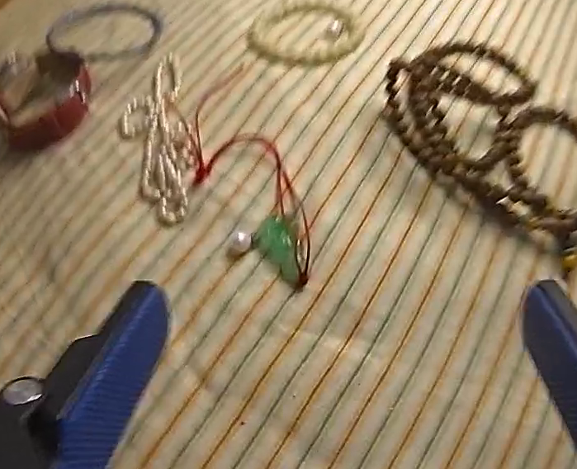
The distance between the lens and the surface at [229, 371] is 7.4 in.
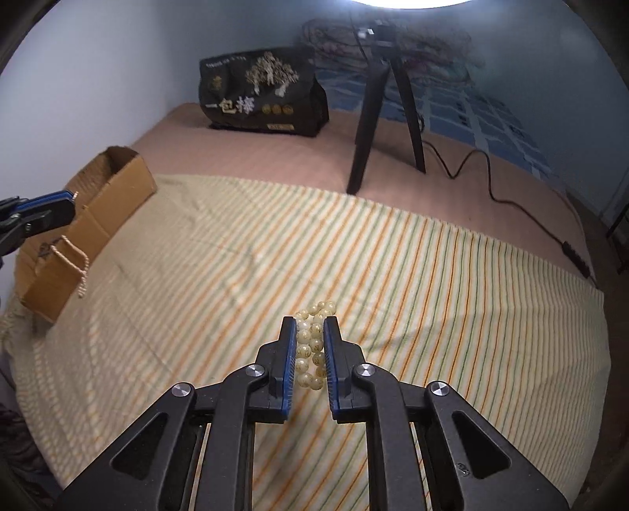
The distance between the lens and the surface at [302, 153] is 12.3 in.
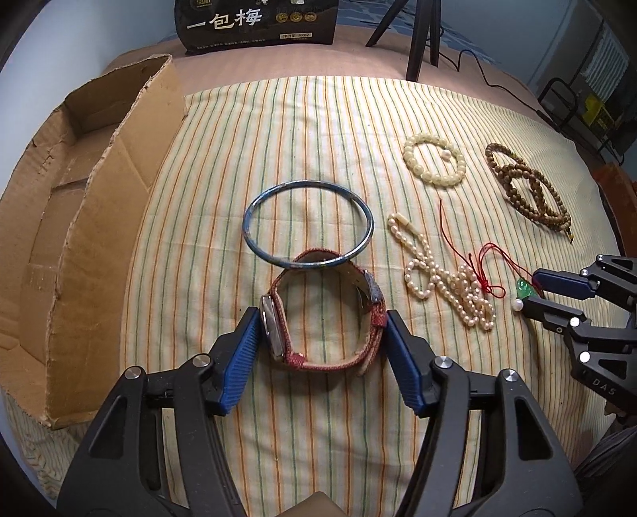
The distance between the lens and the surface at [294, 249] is 5.2 in.
